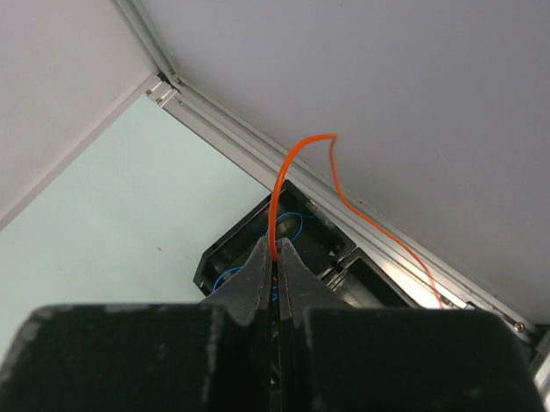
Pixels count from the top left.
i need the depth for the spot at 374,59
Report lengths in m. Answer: 0.267 m.
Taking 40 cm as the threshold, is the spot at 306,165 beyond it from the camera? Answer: yes
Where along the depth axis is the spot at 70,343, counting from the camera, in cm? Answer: It's 3.2 cm away.
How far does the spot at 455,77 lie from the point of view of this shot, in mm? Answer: Looks like 229 mm.
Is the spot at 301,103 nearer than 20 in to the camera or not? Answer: yes
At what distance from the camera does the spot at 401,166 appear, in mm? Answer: Roughly 366 mm from the viewpoint.
